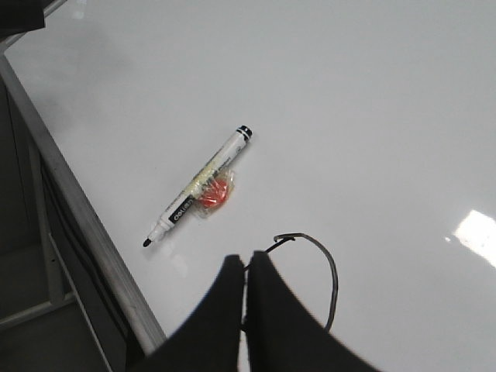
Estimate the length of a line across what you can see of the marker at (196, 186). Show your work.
Real size ≈ 14.0 cm
Edges: (144, 246), (248, 128)
Apparent size = √((248 − 144)² + (246 − 128)²) = 157 px
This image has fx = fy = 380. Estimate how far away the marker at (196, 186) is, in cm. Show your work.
Depth = focal length × real size / apparent size = 380 × 14.0 / 157 = 33.9 cm
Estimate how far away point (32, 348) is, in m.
1.067
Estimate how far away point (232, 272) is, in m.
0.098
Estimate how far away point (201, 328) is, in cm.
7.3
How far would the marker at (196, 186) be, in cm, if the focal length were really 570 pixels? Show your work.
Depth = focal length × real size / apparent size = 570 × 14.0 / 157 = 50.8 cm
